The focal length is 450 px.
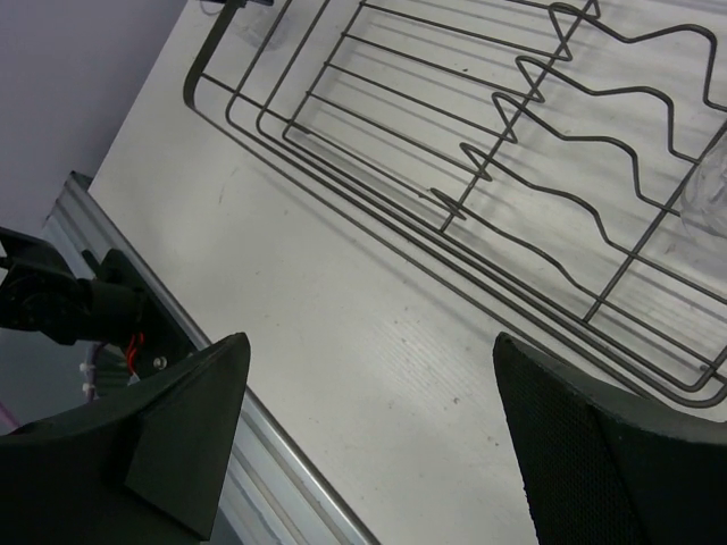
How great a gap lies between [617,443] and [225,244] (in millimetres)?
426

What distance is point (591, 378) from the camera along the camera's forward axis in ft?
0.327

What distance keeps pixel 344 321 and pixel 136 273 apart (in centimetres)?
28.3

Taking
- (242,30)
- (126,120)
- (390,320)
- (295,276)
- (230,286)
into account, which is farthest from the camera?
(126,120)

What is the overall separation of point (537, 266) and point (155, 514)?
25.8 centimetres

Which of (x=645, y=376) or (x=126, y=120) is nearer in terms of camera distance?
(x=645, y=376)

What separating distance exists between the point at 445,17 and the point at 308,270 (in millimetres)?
237

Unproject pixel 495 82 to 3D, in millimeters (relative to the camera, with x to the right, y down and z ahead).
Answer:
(91, -145, 327)

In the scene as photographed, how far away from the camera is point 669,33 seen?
10.68 inches

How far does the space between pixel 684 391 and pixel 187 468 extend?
9.86 inches

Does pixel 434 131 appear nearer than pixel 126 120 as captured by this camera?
Yes

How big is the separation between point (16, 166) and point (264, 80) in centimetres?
38.9

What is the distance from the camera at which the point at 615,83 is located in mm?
283

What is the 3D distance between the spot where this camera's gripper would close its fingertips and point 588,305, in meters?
0.178

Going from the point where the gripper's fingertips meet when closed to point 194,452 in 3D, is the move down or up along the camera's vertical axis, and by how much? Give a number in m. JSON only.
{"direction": "down", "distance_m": 0.022}

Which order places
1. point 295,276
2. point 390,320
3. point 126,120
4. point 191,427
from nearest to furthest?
point 191,427, point 390,320, point 295,276, point 126,120

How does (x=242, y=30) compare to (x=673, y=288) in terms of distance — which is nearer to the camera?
(x=673, y=288)

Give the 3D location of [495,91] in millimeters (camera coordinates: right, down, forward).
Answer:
(90, -138, 325)

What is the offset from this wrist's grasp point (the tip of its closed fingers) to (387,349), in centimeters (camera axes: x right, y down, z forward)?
(1.3, 3.4, 18.5)

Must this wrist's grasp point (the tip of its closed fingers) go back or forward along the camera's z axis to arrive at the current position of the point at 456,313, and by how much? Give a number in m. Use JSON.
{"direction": "forward", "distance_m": 0.163}

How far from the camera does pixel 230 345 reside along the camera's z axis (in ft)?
0.420

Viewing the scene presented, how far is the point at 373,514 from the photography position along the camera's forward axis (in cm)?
31.5

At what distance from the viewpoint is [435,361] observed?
31.4 centimetres

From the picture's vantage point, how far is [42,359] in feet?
1.917

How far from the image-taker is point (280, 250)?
1.344 ft

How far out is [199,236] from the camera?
1.556 feet

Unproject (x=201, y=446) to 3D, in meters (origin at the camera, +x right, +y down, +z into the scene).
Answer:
(-0.041, 0.041, 0.108)
